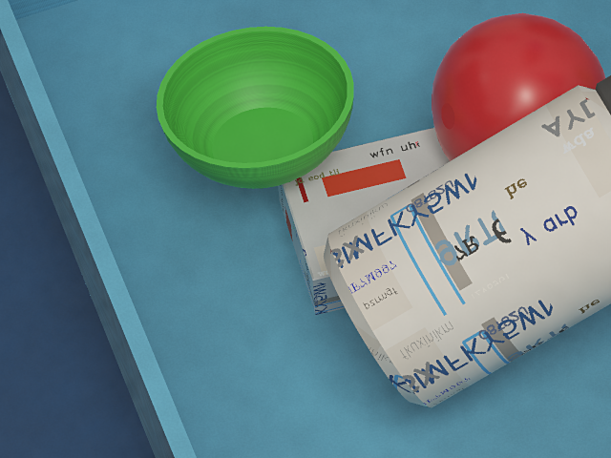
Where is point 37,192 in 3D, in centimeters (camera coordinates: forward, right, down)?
(115.1, -12.6, -1.7)

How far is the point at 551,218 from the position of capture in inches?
38.78

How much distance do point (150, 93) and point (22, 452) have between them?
0.203m

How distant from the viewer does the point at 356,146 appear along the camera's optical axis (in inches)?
43.93

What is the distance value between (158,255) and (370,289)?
15.6 centimetres

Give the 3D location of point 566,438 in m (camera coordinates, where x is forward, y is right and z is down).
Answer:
(1.054, 0.113, 0.091)

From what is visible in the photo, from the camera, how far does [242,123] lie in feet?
3.695

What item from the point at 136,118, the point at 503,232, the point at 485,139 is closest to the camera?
the point at 503,232

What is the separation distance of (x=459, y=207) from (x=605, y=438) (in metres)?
0.132

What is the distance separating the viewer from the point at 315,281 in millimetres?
1076

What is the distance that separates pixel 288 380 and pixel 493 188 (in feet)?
0.477

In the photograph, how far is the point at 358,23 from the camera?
1.197m

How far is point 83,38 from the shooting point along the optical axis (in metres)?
1.200

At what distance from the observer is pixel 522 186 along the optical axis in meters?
0.990

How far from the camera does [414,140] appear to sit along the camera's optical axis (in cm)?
111.6

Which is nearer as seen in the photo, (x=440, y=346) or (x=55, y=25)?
(x=440, y=346)

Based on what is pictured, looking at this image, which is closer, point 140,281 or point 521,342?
point 521,342
